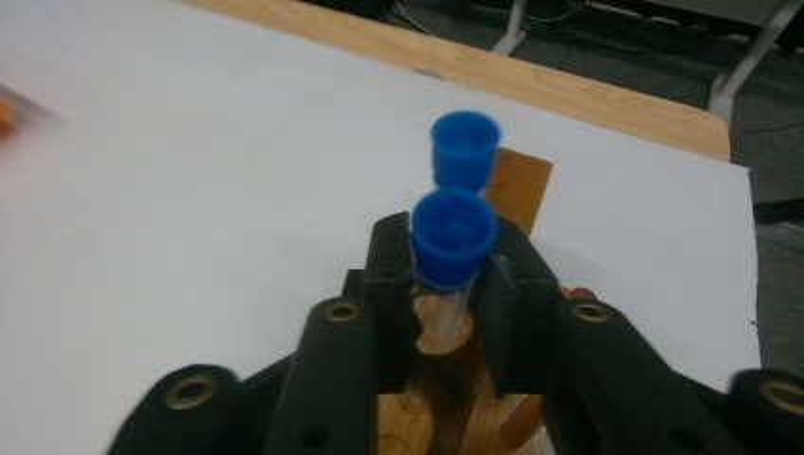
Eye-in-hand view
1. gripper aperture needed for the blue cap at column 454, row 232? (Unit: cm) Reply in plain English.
The width of the blue cap at column 454, row 232 is 1.6 centimeters.
